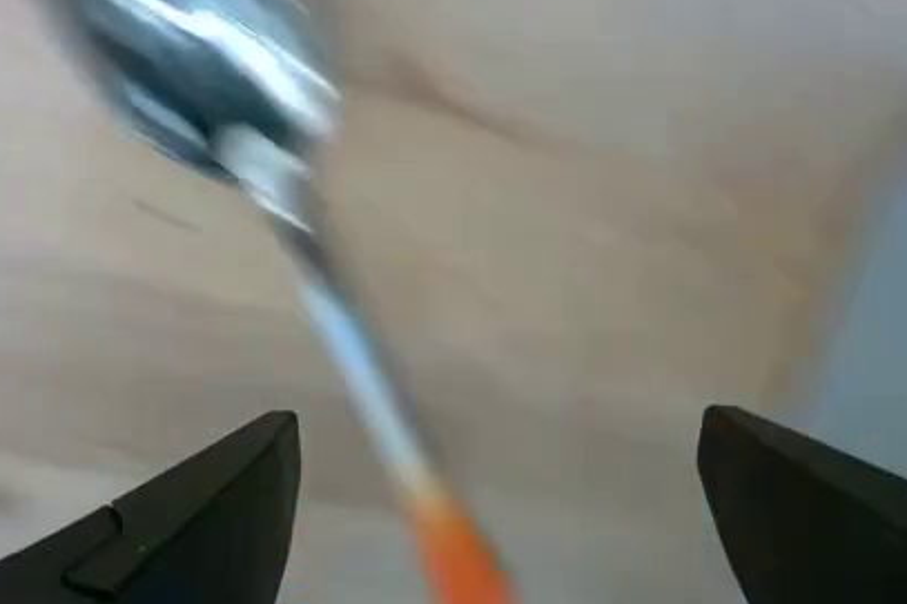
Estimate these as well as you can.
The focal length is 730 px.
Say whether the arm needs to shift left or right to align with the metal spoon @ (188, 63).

From what I can see, left.

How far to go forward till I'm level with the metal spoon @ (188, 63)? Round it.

3 cm.

